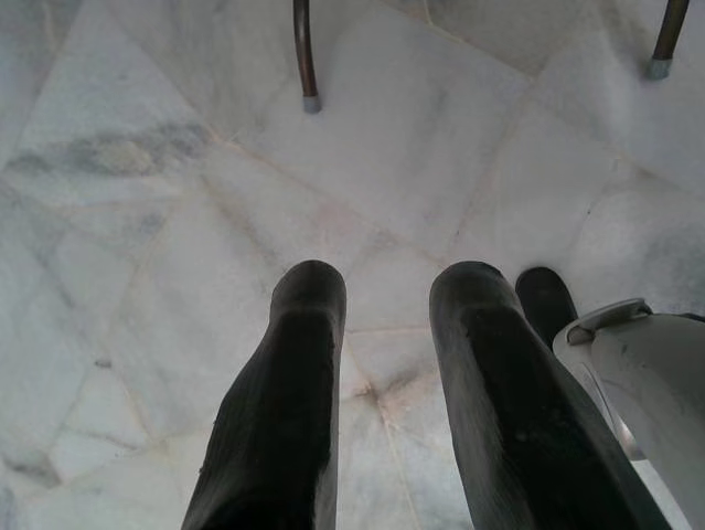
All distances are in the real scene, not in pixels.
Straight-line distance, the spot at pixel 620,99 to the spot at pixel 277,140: 472 millimeters.
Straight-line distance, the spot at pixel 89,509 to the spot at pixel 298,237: 581 millimeters.
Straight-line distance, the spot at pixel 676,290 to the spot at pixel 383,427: 436 millimeters.
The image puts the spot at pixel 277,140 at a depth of 672 millimeters.
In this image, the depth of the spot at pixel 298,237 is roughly 670 millimeters.
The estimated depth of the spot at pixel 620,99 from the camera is 584 millimeters.
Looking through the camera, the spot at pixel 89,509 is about 755 millimeters away.
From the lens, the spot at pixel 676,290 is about 578 millimeters away.
